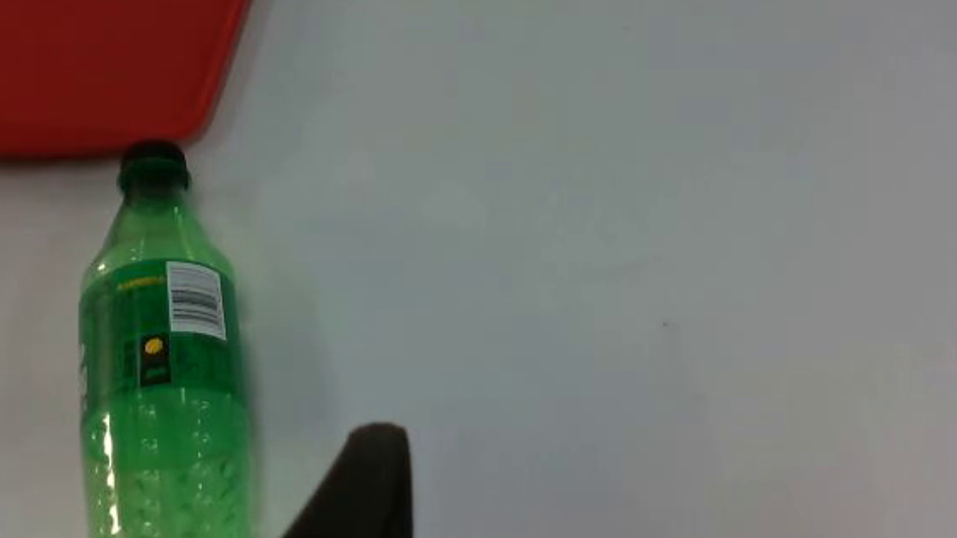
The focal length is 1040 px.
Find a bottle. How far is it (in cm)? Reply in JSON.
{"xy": [159, 349], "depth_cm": 38.4}
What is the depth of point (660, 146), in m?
0.521
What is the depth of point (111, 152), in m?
0.514
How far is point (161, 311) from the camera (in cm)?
39.5
